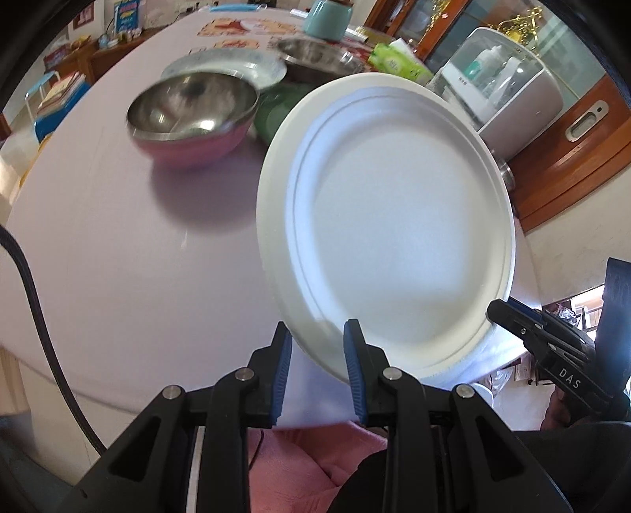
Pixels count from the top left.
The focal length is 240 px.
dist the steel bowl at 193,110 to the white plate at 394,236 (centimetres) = 22
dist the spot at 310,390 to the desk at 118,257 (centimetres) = 19
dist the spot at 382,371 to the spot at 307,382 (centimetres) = 11
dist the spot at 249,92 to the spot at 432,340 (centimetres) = 28
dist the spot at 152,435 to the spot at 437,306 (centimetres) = 18
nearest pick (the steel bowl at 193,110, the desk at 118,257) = desk
